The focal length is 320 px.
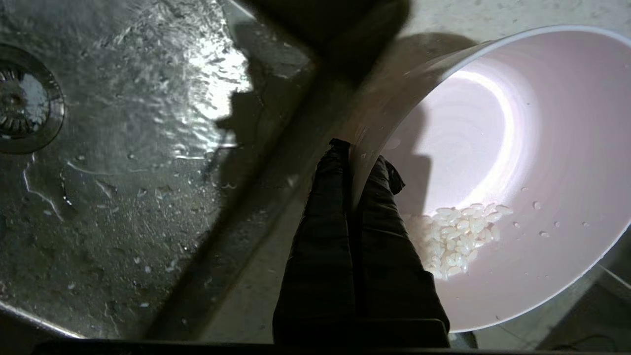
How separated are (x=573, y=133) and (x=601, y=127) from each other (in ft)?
0.03

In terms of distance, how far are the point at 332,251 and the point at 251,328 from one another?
0.15 m

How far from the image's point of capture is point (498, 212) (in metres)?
0.17

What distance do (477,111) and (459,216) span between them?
5.7 centimetres

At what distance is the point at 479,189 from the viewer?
0.18 m

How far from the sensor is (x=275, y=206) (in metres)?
0.19

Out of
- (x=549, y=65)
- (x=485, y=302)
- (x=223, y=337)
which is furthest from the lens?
(x=223, y=337)

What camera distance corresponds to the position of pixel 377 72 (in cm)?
17.8

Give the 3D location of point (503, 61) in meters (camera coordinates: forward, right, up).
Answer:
(0.140, 0.082, 0.053)

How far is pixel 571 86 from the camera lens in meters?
0.13

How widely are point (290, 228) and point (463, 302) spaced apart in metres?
0.10

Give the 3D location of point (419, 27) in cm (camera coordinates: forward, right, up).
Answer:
(17.7, 5.7, 8.6)

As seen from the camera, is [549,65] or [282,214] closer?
[549,65]

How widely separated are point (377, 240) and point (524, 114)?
120mm

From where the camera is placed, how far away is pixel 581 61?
4.76 inches

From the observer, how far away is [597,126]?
13.8 centimetres

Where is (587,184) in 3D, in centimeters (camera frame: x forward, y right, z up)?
(14.7, 12.5, -0.1)

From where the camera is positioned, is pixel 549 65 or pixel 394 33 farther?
pixel 394 33

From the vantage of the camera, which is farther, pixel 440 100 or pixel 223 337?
pixel 223 337

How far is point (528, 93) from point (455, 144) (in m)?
0.04

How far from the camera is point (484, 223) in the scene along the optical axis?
174 millimetres

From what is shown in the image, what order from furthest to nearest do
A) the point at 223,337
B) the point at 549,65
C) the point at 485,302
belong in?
the point at 223,337 > the point at 485,302 > the point at 549,65

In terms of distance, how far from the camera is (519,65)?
0.451 feet
